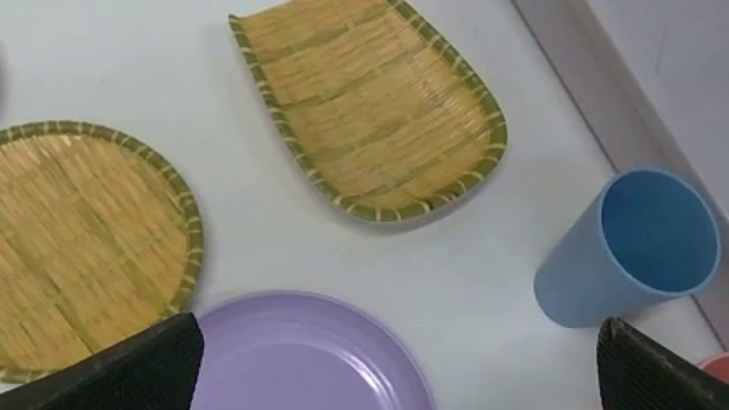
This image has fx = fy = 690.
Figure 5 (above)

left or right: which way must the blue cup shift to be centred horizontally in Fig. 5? left
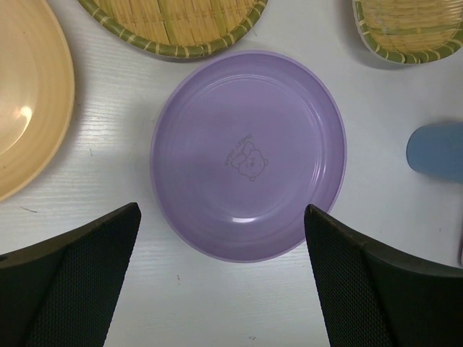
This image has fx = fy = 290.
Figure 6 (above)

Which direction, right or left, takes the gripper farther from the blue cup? left
